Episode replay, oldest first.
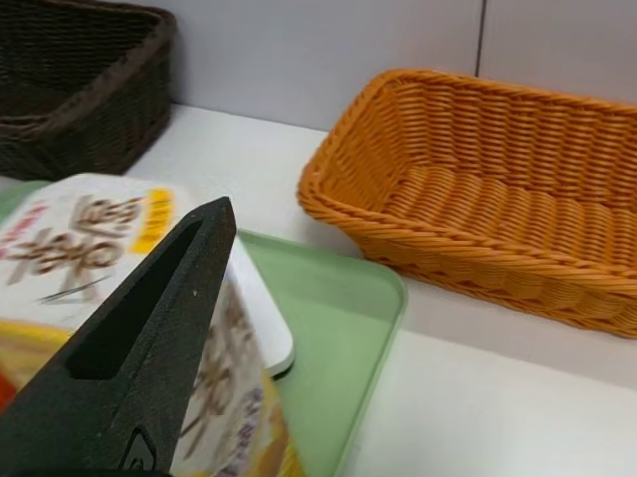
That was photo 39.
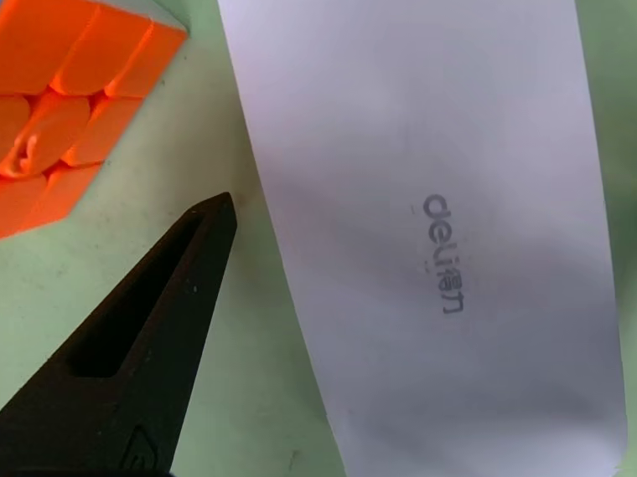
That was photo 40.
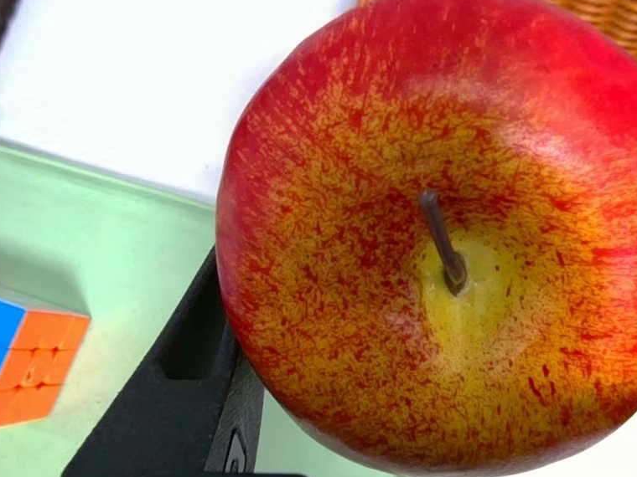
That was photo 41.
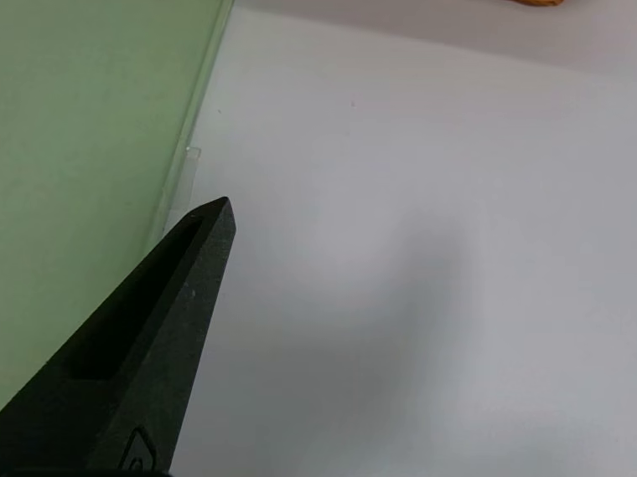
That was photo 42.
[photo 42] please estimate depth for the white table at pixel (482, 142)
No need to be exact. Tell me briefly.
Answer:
258 mm.
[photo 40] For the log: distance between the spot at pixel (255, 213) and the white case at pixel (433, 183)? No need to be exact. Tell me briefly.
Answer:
Roughly 53 mm.
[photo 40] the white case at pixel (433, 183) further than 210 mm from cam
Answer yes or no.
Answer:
No.
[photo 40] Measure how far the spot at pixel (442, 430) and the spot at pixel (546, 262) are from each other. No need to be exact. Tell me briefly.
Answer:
About 39 mm.
